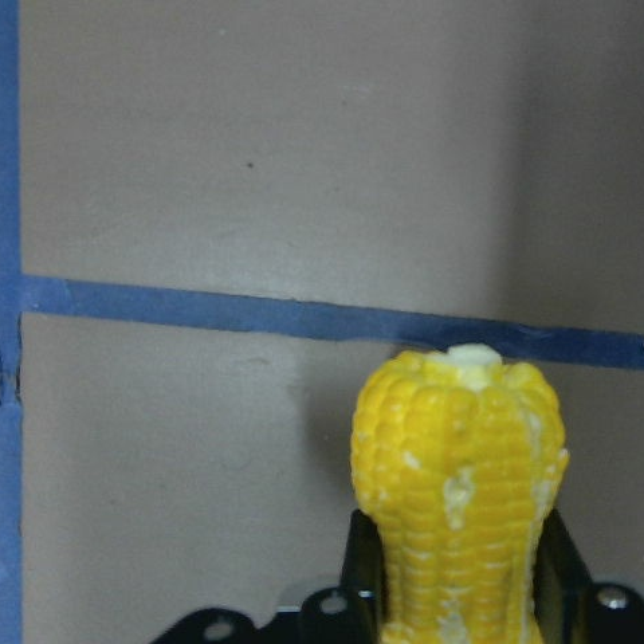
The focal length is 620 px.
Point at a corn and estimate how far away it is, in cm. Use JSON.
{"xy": [459, 459], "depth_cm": 12.5}
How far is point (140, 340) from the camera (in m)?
0.17
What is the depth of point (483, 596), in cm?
12.3
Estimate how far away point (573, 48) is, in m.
0.16
